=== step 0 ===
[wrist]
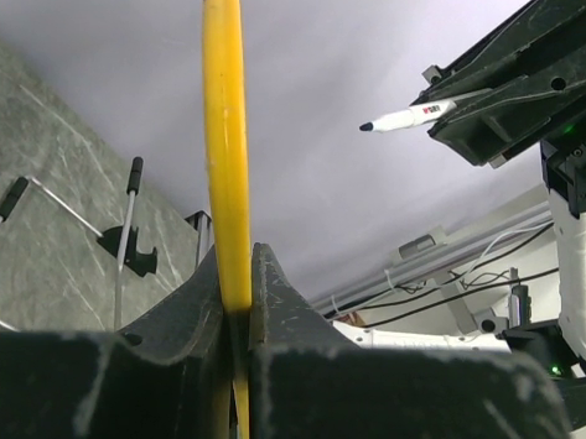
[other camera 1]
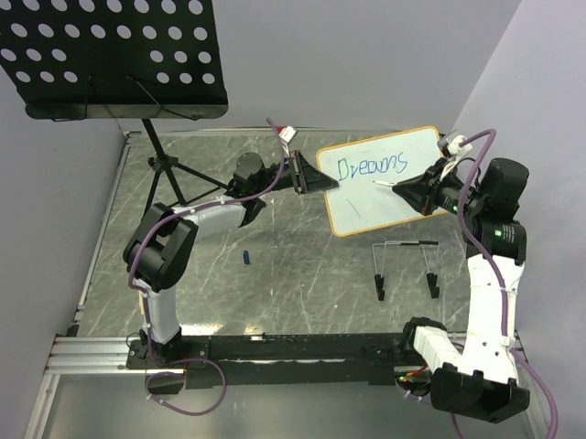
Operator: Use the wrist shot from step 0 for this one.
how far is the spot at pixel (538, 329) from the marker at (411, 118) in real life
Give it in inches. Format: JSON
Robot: {"answer_in": 15.8}
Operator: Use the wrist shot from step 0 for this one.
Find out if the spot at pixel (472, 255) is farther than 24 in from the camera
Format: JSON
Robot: {"answer": true}
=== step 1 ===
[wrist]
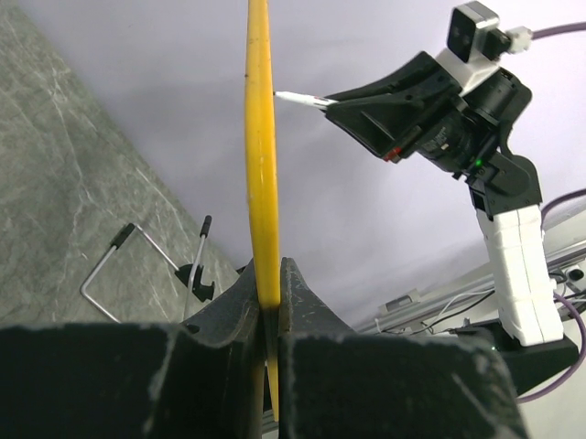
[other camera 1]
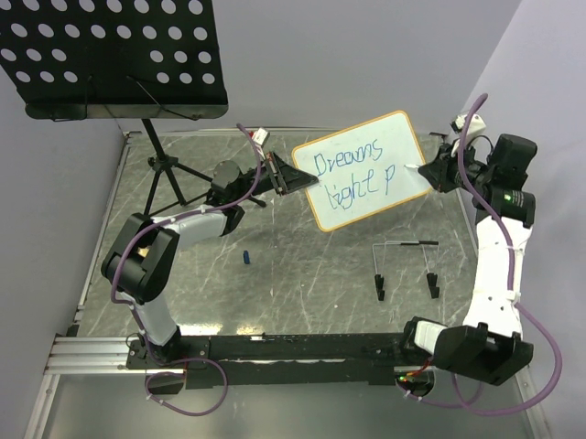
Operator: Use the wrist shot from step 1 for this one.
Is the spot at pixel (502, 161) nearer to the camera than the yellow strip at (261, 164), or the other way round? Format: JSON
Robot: {"answer": "yellow strip at (261, 164)"}
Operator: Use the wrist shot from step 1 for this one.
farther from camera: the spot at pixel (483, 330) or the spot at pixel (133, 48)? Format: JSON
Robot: {"answer": "spot at pixel (133, 48)"}
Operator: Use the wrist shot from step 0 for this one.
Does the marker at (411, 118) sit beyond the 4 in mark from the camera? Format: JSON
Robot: {"answer": true}
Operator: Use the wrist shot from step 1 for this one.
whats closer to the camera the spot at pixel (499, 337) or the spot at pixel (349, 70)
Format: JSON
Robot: {"answer": "spot at pixel (499, 337)"}
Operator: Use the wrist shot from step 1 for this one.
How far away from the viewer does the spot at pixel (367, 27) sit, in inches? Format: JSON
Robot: {"answer_in": 22.5}
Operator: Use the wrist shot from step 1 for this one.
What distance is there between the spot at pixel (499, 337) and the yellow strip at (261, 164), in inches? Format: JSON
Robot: {"answer_in": 20.6}
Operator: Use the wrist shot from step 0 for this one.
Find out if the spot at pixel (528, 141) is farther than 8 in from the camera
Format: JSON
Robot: {"answer": true}
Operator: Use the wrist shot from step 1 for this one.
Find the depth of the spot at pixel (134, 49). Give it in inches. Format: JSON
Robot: {"answer_in": 22.6}
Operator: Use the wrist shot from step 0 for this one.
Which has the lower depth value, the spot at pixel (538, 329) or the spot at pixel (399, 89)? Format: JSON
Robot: {"answer": "spot at pixel (538, 329)"}
